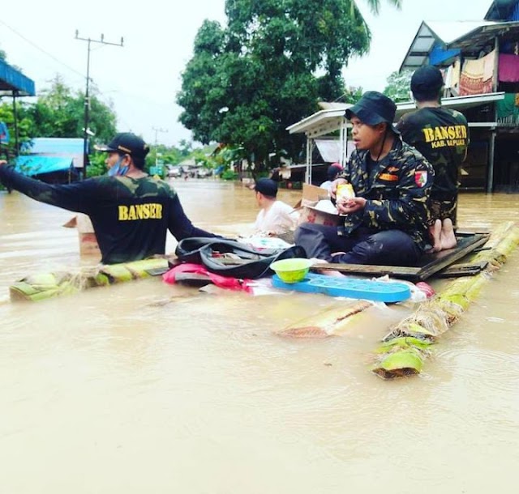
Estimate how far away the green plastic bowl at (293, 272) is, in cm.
345.7
